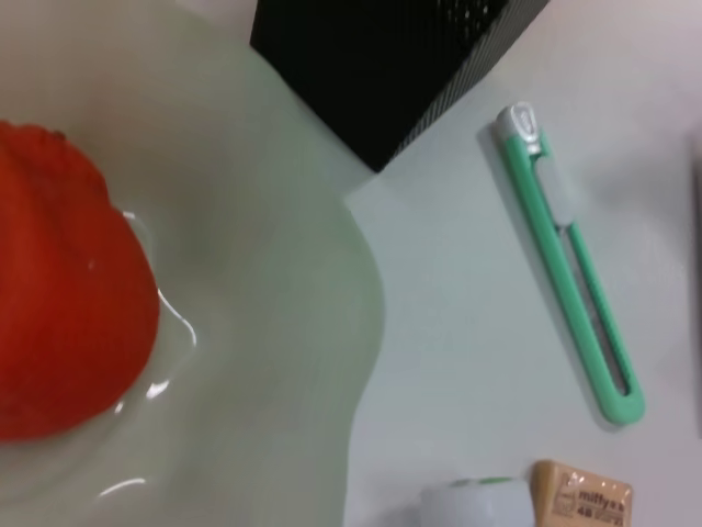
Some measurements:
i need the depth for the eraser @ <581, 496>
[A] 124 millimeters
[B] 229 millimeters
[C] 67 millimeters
B
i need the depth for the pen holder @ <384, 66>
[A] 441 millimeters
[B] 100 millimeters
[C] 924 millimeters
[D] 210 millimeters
D
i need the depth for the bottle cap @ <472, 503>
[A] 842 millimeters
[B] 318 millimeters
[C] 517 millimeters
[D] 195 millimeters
D
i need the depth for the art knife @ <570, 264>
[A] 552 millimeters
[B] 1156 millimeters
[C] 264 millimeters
C
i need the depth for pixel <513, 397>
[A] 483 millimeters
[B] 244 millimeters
B
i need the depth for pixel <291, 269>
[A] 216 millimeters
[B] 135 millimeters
A
